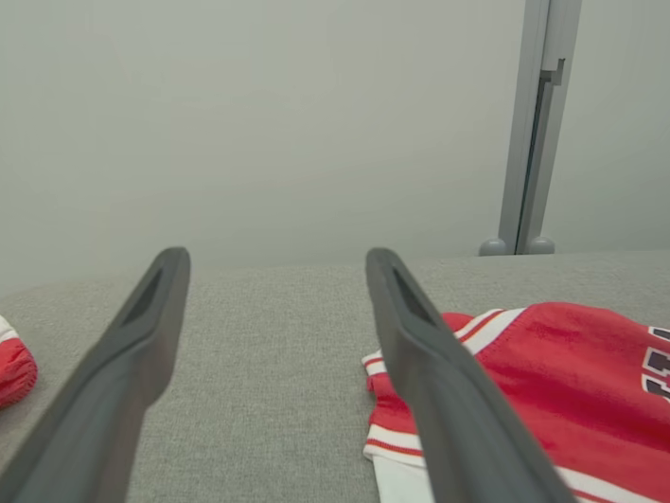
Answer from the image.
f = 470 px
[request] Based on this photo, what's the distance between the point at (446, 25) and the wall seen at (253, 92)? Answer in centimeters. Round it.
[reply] 27 cm
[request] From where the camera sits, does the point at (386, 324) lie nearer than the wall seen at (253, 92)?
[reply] Yep
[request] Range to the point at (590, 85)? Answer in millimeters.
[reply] 639 mm
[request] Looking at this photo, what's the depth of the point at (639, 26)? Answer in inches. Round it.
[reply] 24 in
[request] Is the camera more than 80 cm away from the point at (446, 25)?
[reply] Nope
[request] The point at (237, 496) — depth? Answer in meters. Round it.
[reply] 0.22 m
